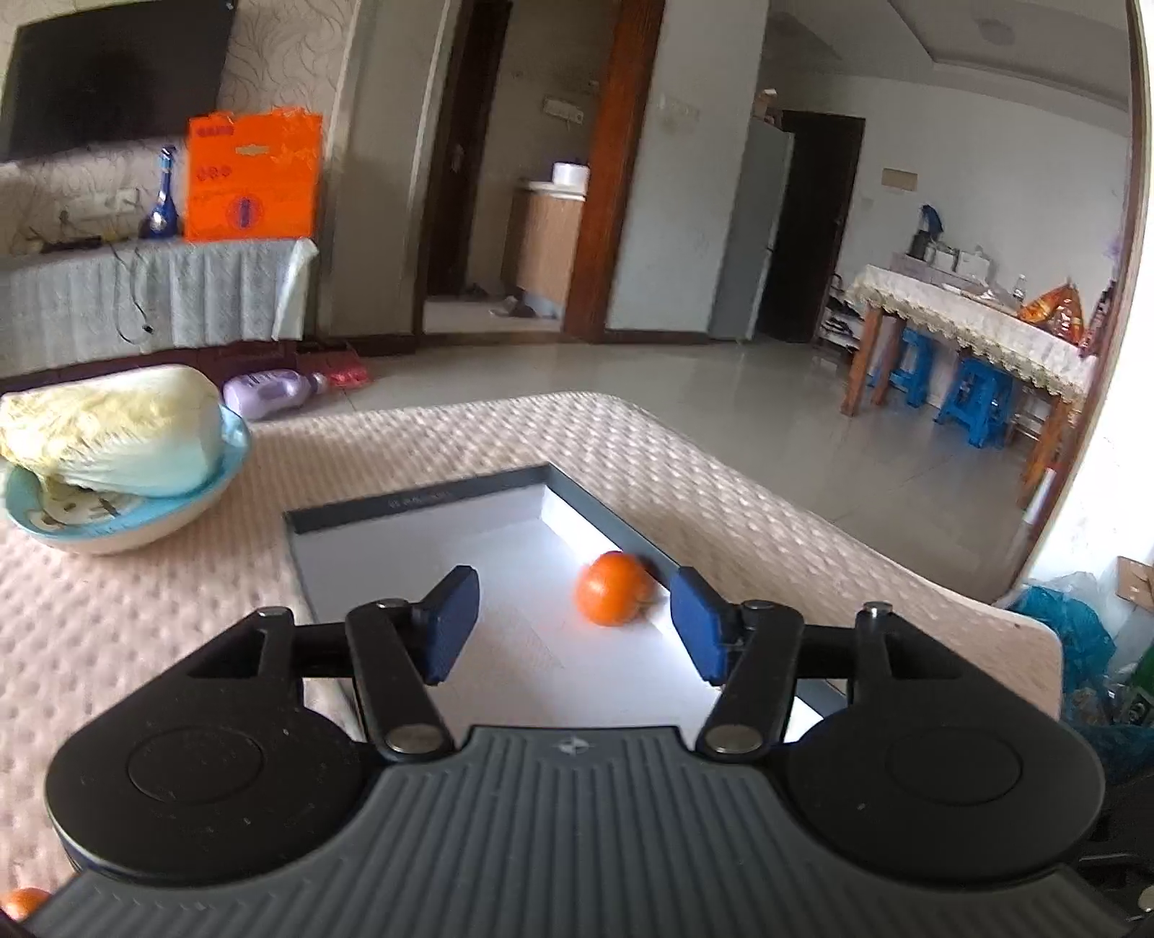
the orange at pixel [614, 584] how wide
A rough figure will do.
In reality, the orange at pixel [614, 584] is 4 centimeters wide.
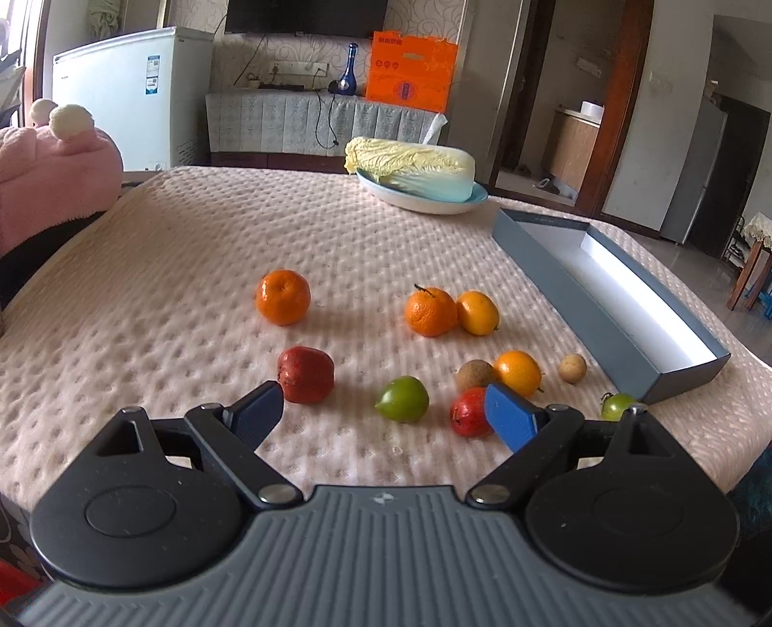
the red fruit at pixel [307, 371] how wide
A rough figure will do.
In reality, the red fruit at pixel [307, 371] is 3 centimeters wide.
